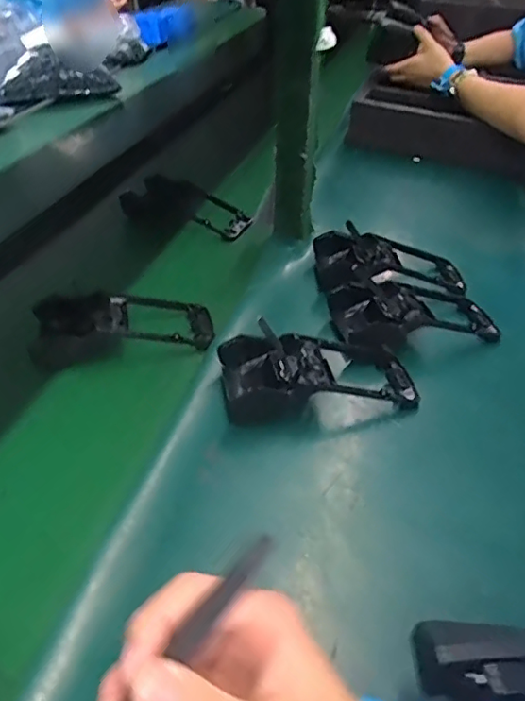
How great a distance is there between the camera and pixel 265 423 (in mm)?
486

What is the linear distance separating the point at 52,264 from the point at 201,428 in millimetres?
593

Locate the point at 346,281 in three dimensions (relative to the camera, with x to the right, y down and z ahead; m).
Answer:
(0.095, -0.079, 0.632)

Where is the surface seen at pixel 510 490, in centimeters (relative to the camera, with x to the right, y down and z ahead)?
(20.7, 11.7, 46.4)

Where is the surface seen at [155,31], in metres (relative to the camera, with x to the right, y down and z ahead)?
(-0.323, -0.962, 1.676)

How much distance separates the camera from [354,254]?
0.683m

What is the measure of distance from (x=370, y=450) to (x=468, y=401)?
130mm

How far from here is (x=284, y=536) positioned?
1.336ft

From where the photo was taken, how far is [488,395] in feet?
1.813

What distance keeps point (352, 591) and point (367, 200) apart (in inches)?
28.80

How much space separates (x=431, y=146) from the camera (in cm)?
99.6

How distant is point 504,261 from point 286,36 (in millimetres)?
456

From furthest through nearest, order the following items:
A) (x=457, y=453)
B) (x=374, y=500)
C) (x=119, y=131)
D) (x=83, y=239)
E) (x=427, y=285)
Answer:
1. (x=119, y=131)
2. (x=83, y=239)
3. (x=427, y=285)
4. (x=457, y=453)
5. (x=374, y=500)

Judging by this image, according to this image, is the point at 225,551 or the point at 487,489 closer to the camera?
the point at 225,551

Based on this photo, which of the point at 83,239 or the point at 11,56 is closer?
the point at 83,239

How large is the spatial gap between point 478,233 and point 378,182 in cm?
19.8

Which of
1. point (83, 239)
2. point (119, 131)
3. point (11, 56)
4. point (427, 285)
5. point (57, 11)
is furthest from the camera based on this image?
point (57, 11)

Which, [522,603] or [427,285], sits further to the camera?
[427,285]

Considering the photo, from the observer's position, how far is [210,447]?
46.2 cm

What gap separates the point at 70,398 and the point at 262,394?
0.193m

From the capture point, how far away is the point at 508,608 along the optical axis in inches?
14.90

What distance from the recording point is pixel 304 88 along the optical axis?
618 mm

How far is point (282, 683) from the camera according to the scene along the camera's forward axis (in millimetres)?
229
